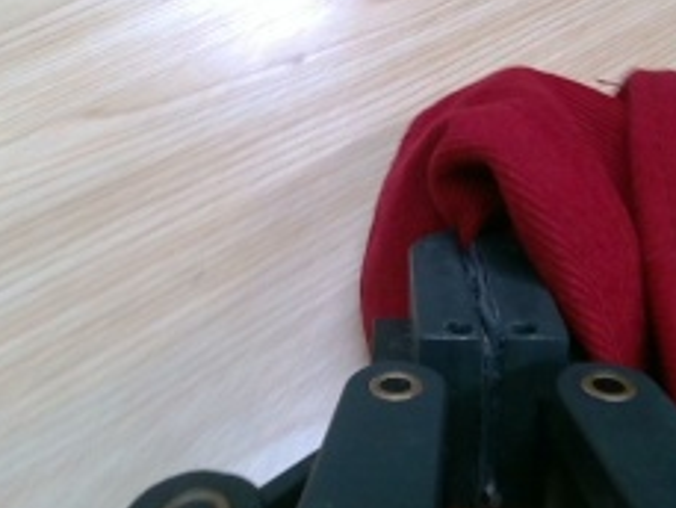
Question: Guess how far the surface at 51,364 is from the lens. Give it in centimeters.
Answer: 13.5

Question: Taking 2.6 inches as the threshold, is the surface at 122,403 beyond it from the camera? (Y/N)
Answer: Y

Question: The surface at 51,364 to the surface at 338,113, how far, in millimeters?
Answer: 92

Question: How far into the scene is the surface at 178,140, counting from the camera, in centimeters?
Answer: 16.7

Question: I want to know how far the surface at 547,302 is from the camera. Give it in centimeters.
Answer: 8.4

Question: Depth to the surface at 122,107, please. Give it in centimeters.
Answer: 17.2

